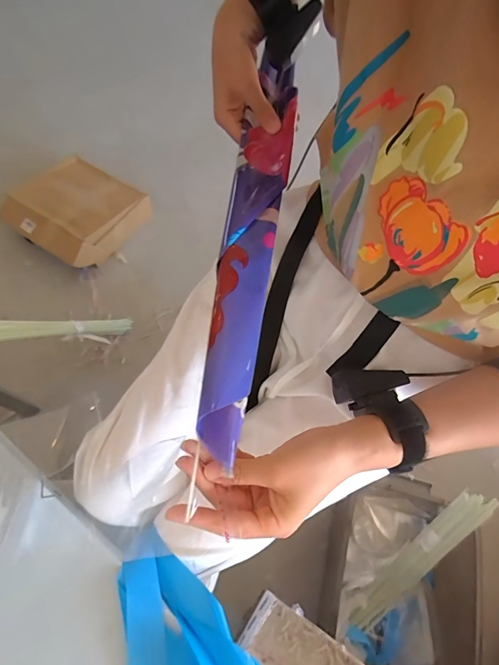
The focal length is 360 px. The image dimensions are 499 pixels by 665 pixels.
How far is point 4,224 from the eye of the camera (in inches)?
45.25

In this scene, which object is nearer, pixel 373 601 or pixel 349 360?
pixel 349 360

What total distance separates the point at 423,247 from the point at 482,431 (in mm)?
166

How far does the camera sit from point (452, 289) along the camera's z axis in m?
0.275

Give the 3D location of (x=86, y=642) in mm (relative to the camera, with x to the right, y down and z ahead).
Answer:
(-178, 339, 398)

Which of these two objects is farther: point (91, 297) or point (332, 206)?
point (91, 297)

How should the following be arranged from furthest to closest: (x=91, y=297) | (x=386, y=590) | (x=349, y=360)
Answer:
(x=91, y=297) > (x=386, y=590) > (x=349, y=360)

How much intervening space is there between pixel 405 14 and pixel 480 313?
0.198m

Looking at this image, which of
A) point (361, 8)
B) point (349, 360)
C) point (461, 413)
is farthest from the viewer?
point (349, 360)

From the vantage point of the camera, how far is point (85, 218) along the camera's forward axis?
3.895ft

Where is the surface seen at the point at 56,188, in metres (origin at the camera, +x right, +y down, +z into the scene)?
(-0.629, -0.471, 1.186)

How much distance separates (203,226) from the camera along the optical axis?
113.1 centimetres

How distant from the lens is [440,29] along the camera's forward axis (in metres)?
0.214

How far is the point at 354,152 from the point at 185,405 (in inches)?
12.60

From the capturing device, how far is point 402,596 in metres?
0.737

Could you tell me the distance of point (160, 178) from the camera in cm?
175.4

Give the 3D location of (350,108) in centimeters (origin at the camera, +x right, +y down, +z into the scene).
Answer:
(6.8, -15.0, 24.3)

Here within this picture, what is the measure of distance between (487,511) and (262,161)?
735mm

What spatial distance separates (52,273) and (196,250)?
0.458 metres

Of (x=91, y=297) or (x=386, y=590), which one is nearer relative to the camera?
(x=386, y=590)

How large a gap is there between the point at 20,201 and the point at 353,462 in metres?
1.249

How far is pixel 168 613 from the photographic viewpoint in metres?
0.409

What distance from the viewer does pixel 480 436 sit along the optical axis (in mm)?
309
